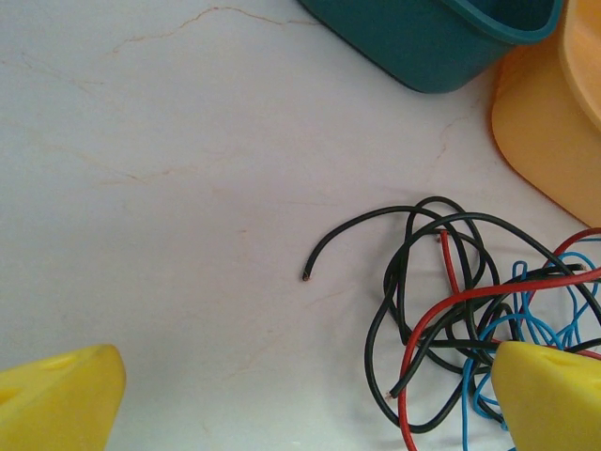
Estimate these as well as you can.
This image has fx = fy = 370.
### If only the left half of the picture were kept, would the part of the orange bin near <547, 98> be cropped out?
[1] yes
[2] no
[1]

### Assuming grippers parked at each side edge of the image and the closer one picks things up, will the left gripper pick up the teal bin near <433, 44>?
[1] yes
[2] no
[2]

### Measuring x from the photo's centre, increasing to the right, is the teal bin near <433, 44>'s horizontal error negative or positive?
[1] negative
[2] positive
[2]

